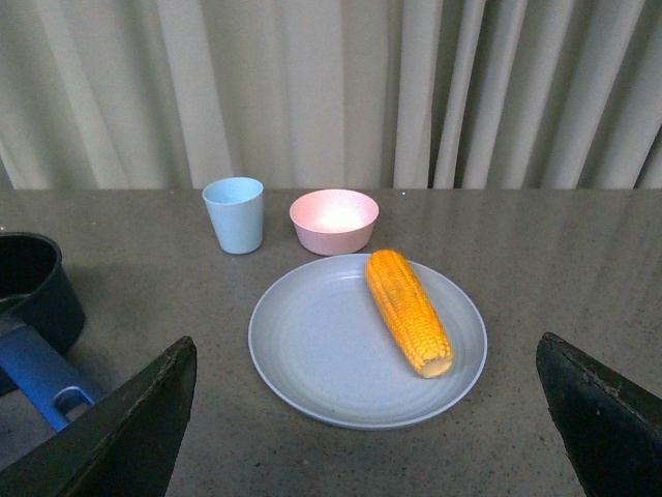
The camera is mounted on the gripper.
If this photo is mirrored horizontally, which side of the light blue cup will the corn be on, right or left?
left
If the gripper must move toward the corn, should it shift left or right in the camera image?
right
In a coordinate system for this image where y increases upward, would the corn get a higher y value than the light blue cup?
no
